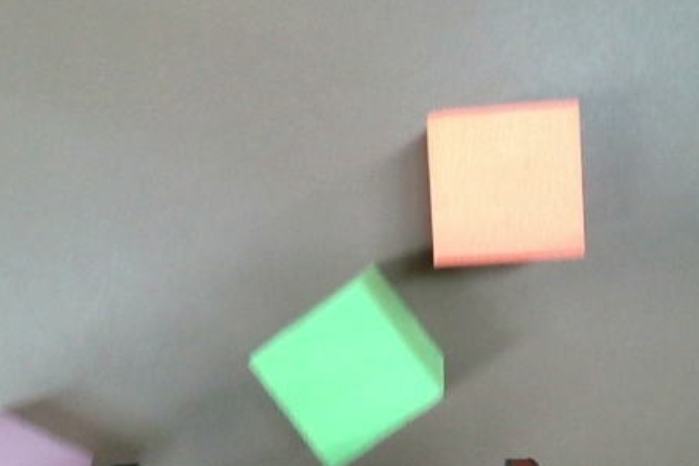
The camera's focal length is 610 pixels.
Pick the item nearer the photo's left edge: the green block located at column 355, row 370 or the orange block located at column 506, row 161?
the green block

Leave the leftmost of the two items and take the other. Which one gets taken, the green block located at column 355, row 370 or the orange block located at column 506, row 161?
the orange block

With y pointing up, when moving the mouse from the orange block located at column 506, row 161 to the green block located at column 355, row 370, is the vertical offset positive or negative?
negative

